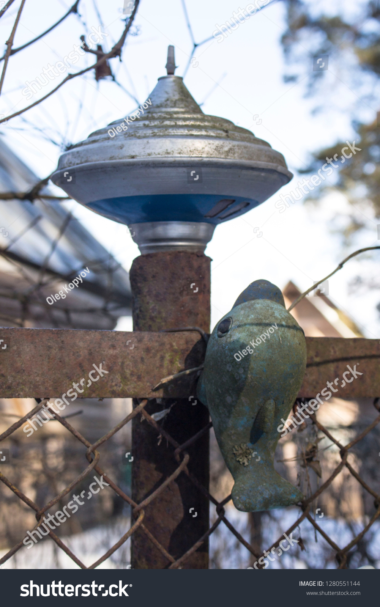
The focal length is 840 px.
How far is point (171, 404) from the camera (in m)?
0.689
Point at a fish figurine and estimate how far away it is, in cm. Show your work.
Position in the image: (254, 393)
Edge pixels: (252, 511), (255, 282)
Apparent span = sqrt((255 - 252)^2 + (511 - 282)^2) = 229 px
Real span: about 17.1 cm
Depth = focal length * real span / apparent span = 840 * 17.1 / 229 = 62.7 cm
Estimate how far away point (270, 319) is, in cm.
62.9
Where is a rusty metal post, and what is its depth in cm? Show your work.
Position in the image: (154, 459)
Edge pixels: (166, 566), (171, 253)
Apparent span = sqrt((171 - 166)^2 + (566 - 253)^2) = 313 px
Real span: about 26.3 cm
Depth = focal length * real span / apparent span = 840 * 26.3 / 313 = 70.6 cm
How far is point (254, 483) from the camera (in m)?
0.623
